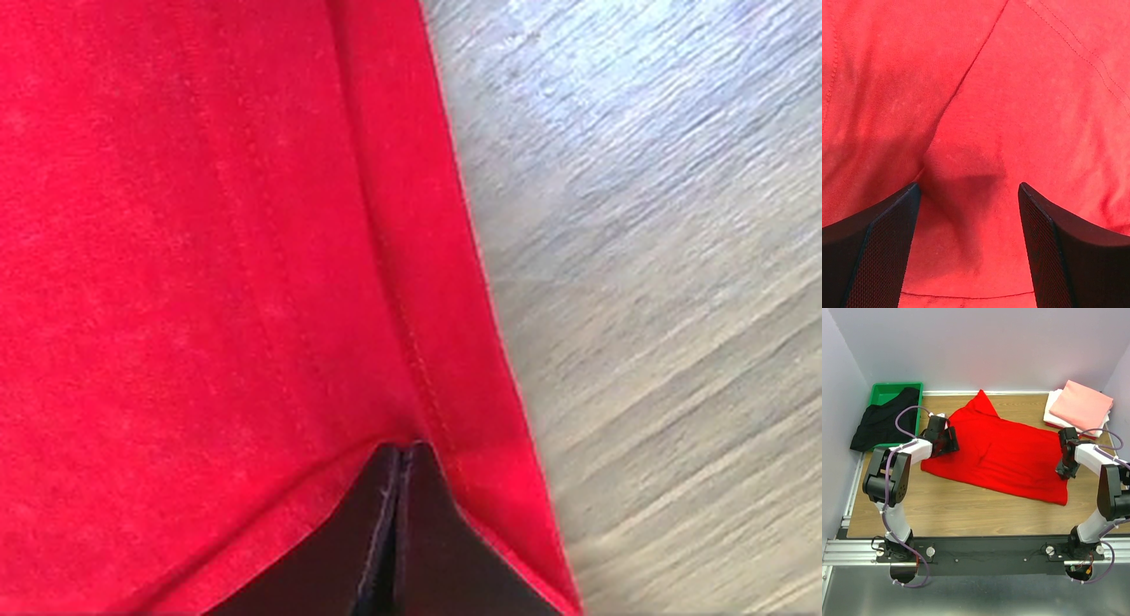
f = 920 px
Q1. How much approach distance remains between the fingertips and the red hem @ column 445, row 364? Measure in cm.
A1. roughly 1.0 centimeters

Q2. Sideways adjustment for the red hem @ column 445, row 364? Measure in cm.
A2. right 0.7 centimeters

